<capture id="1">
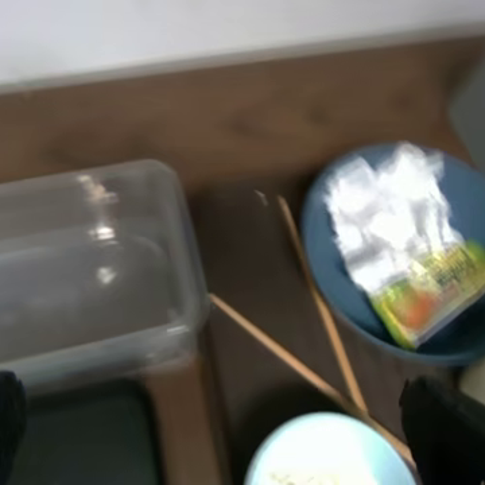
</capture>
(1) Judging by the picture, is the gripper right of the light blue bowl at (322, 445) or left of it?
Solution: left
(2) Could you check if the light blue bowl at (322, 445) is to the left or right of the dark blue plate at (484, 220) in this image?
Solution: left
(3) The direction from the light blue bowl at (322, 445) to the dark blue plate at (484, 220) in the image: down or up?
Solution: up
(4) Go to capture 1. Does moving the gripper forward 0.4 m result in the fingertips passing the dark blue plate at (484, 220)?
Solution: yes
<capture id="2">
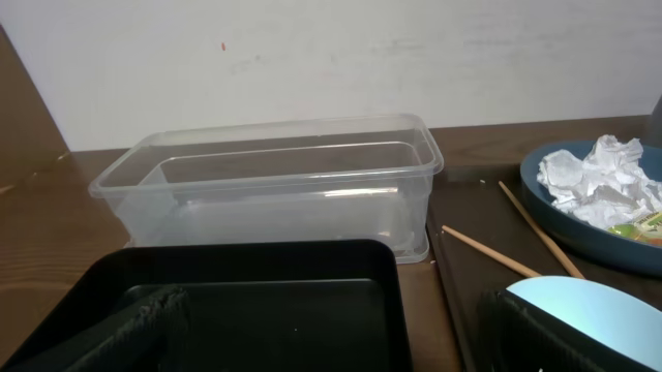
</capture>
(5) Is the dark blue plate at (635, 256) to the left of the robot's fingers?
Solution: no
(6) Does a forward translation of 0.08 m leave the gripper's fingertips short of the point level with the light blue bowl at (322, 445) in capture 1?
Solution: yes
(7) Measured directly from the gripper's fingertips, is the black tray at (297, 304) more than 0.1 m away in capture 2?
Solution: yes
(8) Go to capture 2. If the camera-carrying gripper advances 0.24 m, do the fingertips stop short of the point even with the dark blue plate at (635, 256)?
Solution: no
